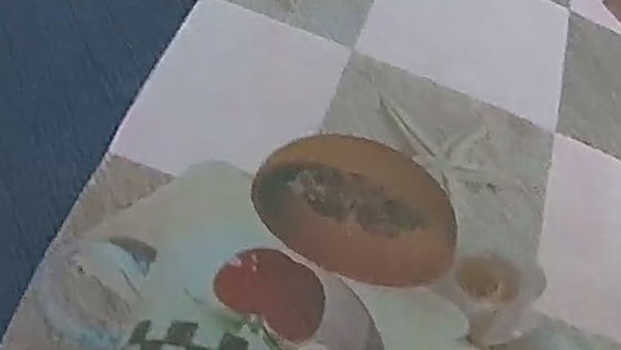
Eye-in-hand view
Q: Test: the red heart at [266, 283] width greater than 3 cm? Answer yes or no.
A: No.
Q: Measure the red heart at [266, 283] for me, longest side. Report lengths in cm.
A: Roughly 2.6 cm.
